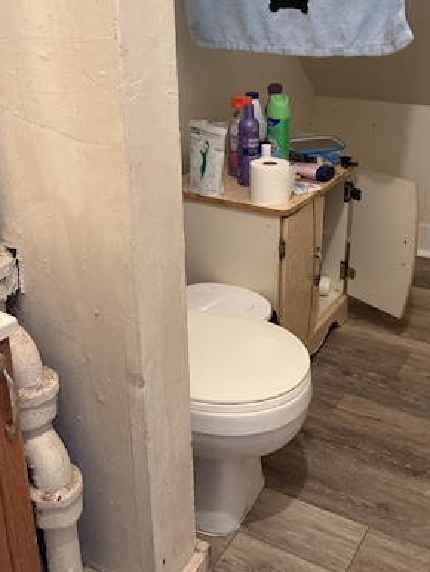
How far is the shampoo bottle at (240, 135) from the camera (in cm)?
201.4
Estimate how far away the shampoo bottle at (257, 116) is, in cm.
199.3
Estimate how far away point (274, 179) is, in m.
1.848
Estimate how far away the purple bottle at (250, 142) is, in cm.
194.3
